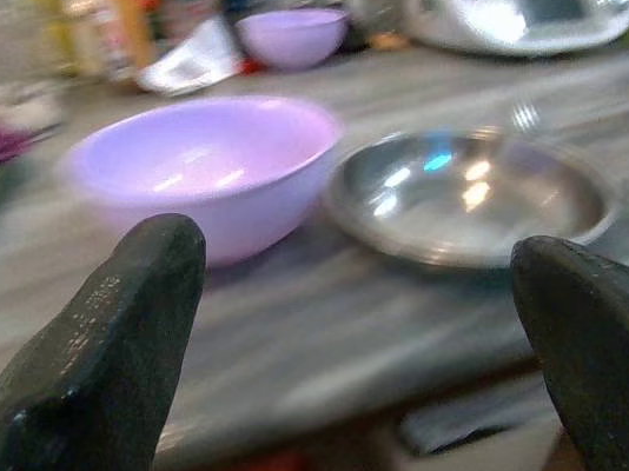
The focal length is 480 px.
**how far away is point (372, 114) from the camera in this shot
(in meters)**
0.47 m

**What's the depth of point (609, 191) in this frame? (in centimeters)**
26 cm

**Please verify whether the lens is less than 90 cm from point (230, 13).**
yes

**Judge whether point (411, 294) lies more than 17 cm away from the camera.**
yes

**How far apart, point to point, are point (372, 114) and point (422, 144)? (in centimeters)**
15 cm

